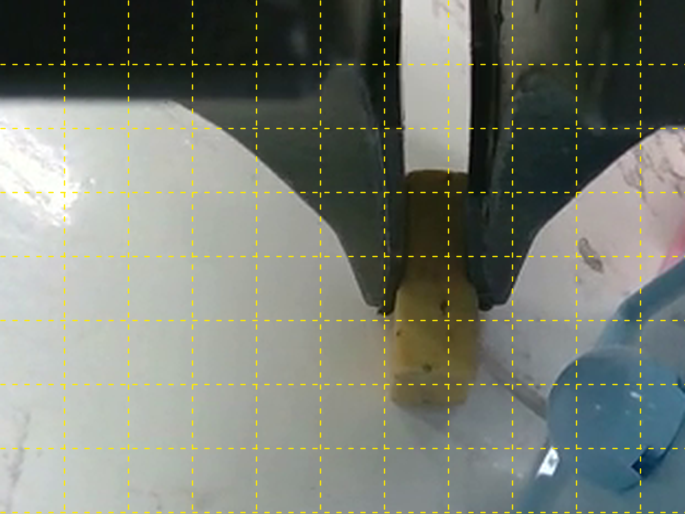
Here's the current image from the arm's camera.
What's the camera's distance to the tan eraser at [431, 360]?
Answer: Approximately 136 mm.
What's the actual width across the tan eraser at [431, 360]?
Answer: The tan eraser at [431, 360]: about 12 mm.
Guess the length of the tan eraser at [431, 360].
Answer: About 40 mm.
